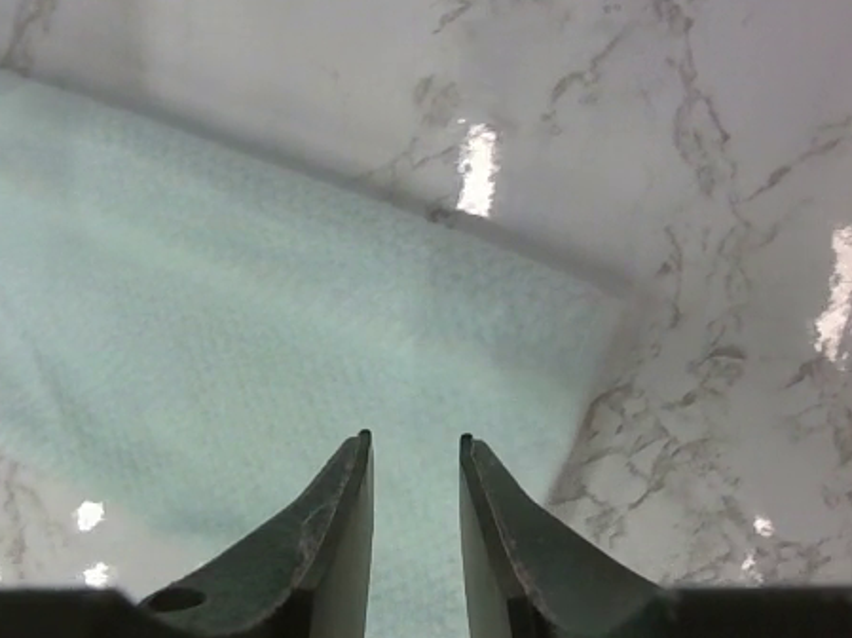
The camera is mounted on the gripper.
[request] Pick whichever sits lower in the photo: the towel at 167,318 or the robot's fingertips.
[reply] The robot's fingertips.
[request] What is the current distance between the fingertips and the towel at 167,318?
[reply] Approx. 11.6 centimeters.
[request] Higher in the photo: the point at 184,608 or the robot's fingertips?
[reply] The robot's fingertips.
